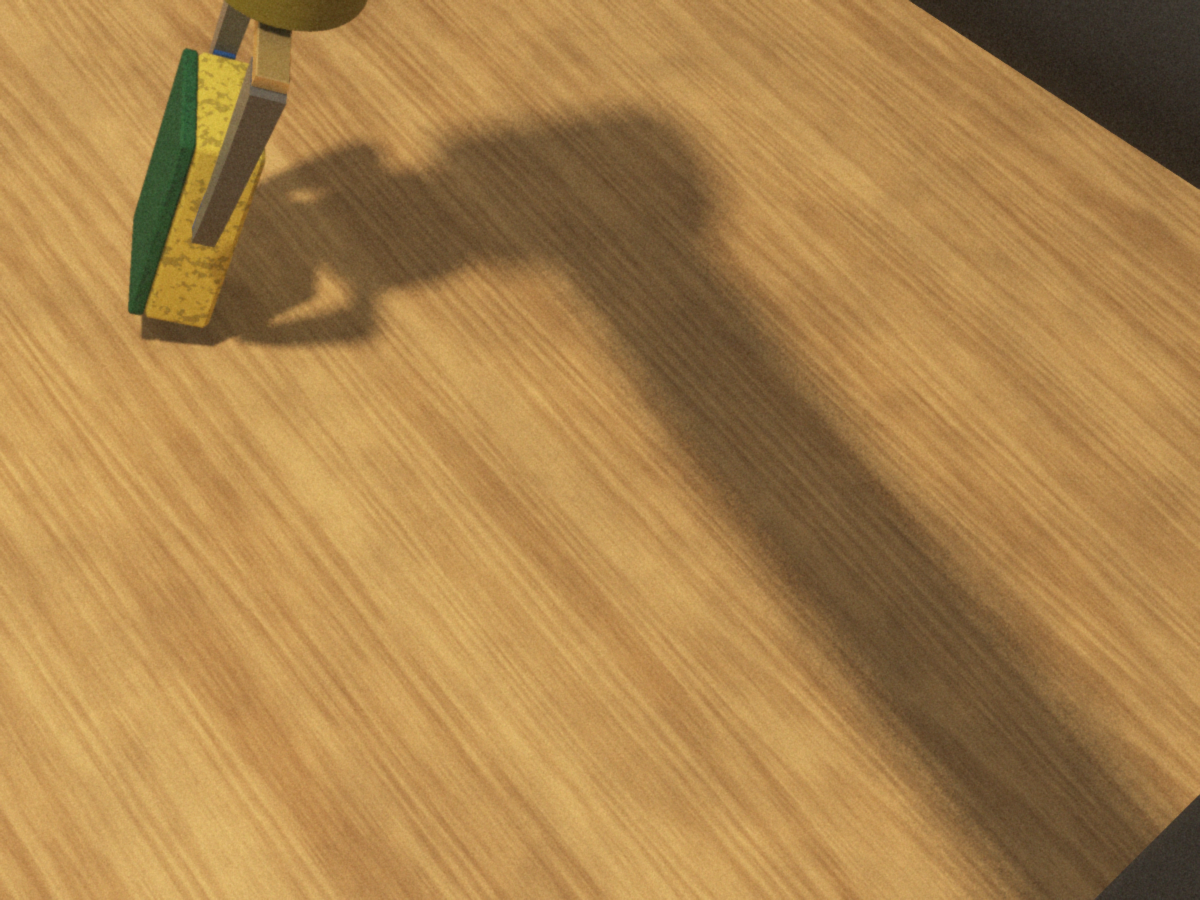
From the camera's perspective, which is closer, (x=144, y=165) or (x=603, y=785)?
(x=603, y=785)

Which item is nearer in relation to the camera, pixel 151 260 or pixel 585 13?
pixel 151 260

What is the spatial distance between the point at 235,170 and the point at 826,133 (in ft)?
1.297

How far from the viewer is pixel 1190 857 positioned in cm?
26.7

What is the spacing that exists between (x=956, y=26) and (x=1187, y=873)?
0.136 meters

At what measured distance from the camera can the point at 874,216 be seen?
91.4 centimetres

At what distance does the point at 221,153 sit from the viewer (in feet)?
2.154

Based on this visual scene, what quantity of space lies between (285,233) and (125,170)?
0.079 m

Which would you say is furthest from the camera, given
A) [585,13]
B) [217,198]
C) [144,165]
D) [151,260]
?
[585,13]

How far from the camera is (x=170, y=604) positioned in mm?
678

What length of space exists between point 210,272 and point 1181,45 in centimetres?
54.4

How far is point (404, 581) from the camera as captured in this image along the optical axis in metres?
0.707

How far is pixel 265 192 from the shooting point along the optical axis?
835 mm

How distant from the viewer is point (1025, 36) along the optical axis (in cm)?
26.9

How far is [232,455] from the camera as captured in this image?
730mm

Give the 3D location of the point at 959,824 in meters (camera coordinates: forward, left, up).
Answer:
(0.686, -0.135, -0.140)

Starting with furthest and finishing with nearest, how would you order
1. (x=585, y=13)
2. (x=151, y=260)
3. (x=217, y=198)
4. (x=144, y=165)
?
(x=585, y=13) → (x=144, y=165) → (x=151, y=260) → (x=217, y=198)

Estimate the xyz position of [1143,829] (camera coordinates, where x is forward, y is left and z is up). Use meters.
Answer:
(0.702, -0.209, -0.146)

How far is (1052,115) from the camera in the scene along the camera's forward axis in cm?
100.4

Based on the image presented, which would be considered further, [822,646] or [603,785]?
[822,646]

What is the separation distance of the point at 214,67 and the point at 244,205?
5.8 cm

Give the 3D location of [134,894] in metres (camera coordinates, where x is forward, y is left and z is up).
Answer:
(0.601, 0.153, -0.146)
